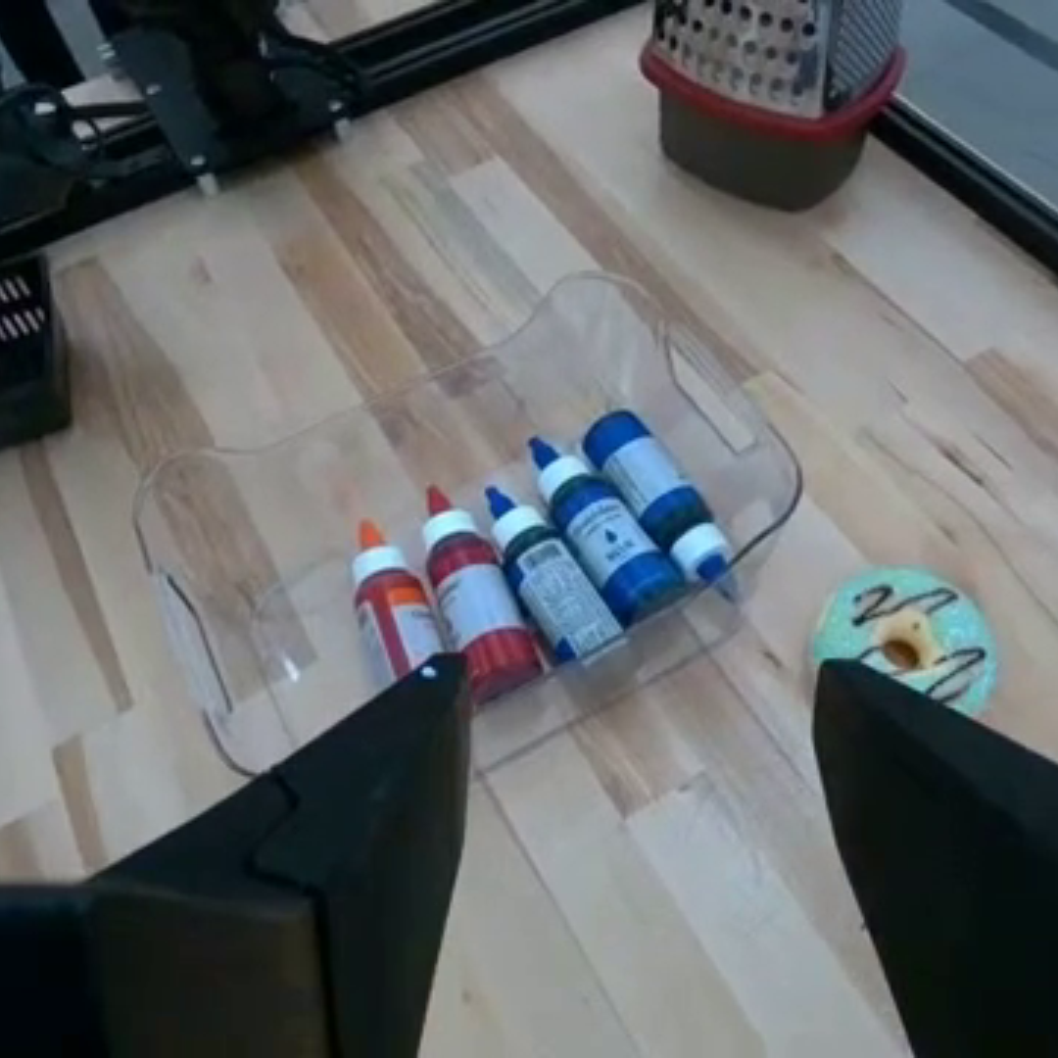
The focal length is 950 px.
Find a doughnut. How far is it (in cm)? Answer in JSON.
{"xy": [903, 627], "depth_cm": 43.9}
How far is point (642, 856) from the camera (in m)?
0.421
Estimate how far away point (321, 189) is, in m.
0.682
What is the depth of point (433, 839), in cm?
8.7
